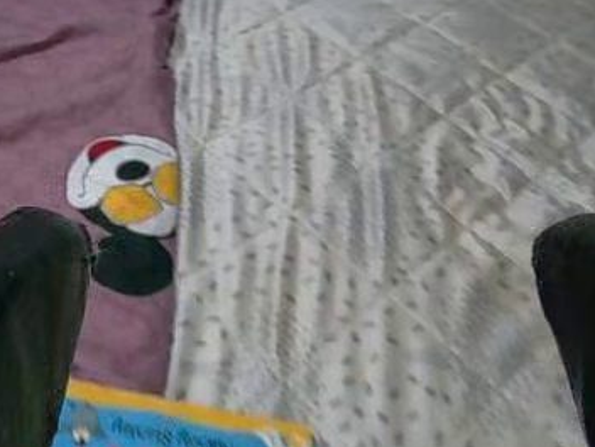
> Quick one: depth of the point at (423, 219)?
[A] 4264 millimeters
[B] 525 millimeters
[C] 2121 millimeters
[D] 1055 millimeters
B
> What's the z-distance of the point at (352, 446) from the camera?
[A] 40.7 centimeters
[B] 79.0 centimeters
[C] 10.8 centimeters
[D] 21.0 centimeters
A
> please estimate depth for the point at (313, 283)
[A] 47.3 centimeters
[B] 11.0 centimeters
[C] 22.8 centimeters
A
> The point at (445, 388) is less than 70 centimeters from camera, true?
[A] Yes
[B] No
A
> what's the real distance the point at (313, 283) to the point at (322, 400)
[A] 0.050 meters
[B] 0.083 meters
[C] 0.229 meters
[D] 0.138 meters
B
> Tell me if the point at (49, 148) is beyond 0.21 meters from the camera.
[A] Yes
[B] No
A
